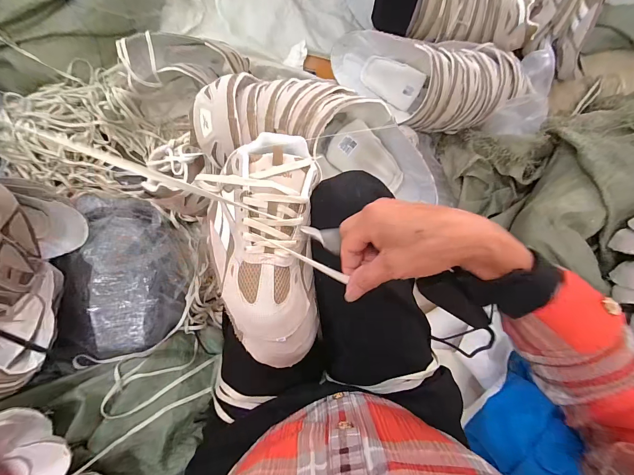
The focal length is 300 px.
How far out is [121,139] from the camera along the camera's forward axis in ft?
2.397

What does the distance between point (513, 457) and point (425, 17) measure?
0.968 m

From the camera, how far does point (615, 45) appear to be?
0.809 metres

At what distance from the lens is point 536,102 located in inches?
28.36

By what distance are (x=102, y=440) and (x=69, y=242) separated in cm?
39.5

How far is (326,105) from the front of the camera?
0.422 metres

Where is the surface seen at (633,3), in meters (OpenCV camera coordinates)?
(0.842, -0.622, 0.806)

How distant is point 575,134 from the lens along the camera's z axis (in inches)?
25.81

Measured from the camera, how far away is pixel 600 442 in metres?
0.226

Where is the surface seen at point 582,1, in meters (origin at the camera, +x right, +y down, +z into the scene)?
(0.637, -0.567, 0.725)

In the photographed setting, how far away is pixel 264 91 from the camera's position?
18.00 inches

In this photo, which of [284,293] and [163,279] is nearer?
[284,293]

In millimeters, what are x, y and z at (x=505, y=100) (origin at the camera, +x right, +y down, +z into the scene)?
(445, -323, 715)

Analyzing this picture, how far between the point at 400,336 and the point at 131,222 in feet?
2.053

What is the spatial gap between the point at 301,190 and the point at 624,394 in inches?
12.21

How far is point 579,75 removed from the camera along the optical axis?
0.841 m

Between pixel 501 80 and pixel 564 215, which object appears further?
pixel 501 80

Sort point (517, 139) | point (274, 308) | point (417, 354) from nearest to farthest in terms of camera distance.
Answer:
1. point (274, 308)
2. point (417, 354)
3. point (517, 139)

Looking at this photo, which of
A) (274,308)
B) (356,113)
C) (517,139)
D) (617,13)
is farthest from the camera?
(617,13)

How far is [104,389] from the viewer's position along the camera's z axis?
581 mm

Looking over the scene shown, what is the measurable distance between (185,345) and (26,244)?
13.67 inches

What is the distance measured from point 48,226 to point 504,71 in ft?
3.409

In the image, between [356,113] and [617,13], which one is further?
[617,13]
